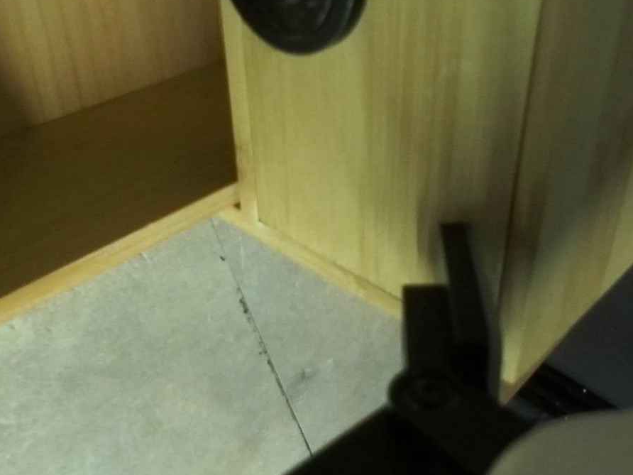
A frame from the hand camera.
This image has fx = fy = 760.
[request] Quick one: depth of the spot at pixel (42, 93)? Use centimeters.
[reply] Approx. 21.6 cm
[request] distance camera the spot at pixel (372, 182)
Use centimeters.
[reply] Approx. 15.7 cm
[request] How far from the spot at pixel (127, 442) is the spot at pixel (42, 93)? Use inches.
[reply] Approx. 7.2 in
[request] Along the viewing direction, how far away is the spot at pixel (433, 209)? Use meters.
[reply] Approx. 0.147 m
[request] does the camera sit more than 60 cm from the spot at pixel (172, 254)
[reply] No
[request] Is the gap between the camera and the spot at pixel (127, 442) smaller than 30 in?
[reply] Yes
